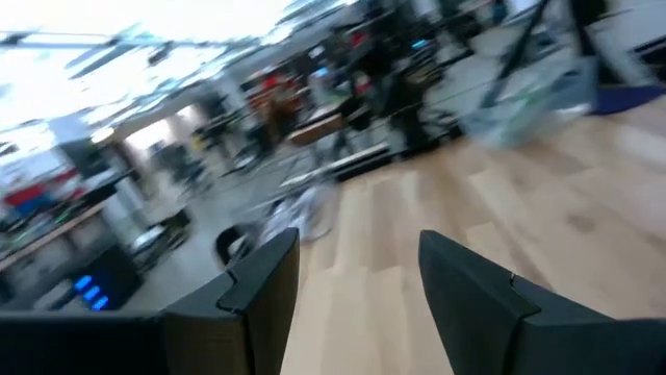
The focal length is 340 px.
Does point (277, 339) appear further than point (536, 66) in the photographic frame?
No

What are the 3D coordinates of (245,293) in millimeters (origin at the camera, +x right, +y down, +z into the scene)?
(-17, 20, 65)

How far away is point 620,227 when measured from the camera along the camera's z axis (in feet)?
1.021

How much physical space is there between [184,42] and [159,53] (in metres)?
0.349

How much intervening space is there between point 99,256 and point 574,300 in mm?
3715

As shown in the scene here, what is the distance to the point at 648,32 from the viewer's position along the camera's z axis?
688 mm

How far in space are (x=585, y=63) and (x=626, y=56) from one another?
11.8cm

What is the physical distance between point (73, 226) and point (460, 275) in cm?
395.5

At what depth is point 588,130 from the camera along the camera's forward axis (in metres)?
0.495

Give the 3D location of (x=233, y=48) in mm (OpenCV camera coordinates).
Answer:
(-1321, -1842, 4353)

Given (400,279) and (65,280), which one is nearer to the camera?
(400,279)

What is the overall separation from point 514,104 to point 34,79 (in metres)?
4.949

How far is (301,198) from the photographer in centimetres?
68.2

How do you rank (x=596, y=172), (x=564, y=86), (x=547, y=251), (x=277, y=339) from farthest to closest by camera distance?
(x=564, y=86) > (x=596, y=172) > (x=547, y=251) > (x=277, y=339)

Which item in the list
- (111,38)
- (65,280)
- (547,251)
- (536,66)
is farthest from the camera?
(111,38)

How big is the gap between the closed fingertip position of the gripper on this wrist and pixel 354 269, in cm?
32.6

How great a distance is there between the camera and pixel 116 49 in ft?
13.520

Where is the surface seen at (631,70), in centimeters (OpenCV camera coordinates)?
(51.0, -20.7, 57.5)

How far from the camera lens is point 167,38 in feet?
13.914

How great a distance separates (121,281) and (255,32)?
10.813ft

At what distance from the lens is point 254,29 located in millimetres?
4341

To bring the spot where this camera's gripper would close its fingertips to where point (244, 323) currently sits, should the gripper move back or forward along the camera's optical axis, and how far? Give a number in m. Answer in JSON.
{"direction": "back", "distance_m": 0.053}

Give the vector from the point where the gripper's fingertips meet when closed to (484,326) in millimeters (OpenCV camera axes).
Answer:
(21, 9, -39)

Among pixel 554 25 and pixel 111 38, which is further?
pixel 111 38

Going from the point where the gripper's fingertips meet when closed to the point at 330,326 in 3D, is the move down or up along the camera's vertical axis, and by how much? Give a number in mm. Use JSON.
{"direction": "down", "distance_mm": 123}

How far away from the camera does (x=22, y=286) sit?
104.92 inches

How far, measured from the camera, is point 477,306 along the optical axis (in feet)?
0.239
